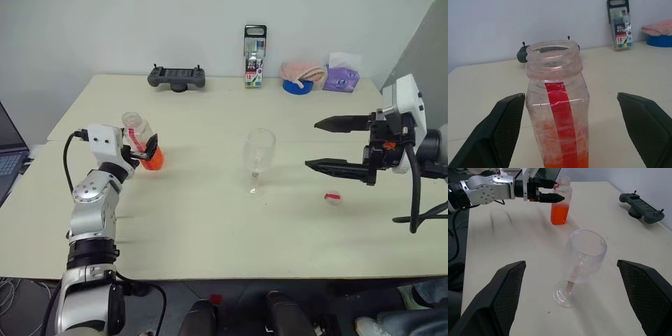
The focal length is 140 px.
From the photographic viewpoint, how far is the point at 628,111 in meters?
0.088

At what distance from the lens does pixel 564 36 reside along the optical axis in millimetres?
559

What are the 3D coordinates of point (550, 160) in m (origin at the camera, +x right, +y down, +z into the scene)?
(-0.008, 0.061, 0.111)

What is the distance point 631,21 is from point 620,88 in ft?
1.341

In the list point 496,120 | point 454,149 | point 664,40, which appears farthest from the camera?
point 664,40

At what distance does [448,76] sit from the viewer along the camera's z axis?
477 millimetres

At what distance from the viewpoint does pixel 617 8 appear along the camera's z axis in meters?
0.518

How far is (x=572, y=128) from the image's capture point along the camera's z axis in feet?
0.313

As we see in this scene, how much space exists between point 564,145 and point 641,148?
0.164 feet

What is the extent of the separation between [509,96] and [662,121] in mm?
86

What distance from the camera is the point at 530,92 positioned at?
9.0 cm

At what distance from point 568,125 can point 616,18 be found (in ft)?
1.792

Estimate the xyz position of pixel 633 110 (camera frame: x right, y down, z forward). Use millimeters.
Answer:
(43, 15, 81)

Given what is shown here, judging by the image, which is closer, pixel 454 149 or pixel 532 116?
pixel 532 116

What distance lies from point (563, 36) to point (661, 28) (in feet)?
1.193

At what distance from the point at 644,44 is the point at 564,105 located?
0.621m

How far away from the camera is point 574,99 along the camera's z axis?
0.286 feet

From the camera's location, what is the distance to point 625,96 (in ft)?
0.303

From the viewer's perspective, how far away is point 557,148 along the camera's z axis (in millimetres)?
103

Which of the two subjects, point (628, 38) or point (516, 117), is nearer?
point (516, 117)

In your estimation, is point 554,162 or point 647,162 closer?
point 647,162

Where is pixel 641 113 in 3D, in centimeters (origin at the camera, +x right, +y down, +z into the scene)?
(4.3, 1.5, 7.3)

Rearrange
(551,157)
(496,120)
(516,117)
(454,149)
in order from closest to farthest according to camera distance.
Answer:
1. (496,120)
2. (516,117)
3. (551,157)
4. (454,149)
